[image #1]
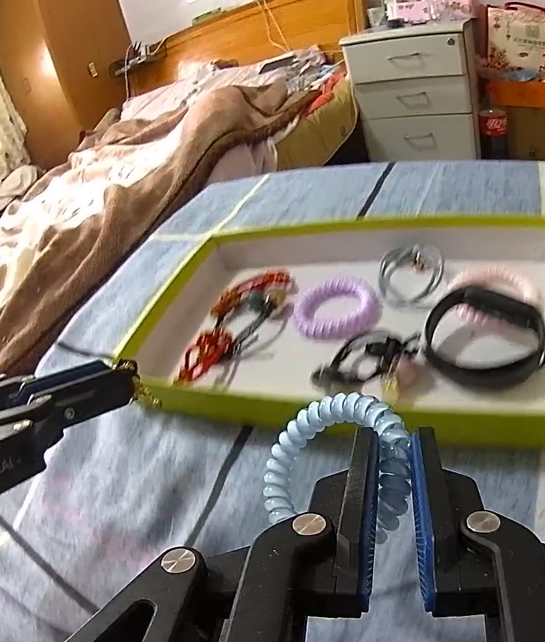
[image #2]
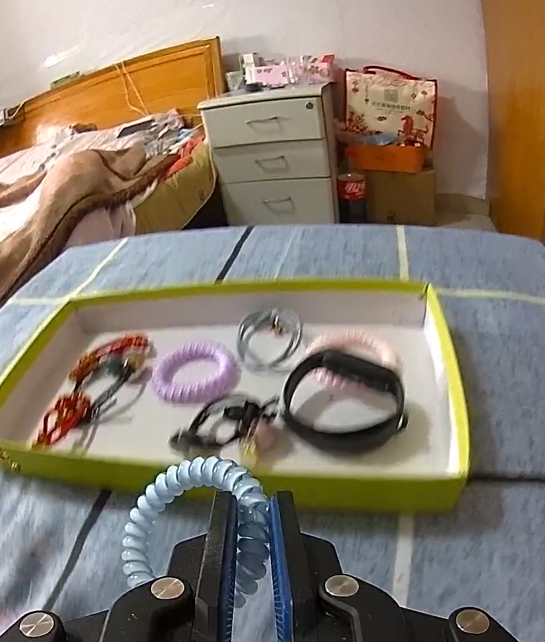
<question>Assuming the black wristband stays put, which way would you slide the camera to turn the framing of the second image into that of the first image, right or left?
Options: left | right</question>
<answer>left</answer>
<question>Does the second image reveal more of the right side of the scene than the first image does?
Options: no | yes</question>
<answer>yes</answer>
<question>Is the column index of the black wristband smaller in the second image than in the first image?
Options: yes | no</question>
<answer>yes</answer>
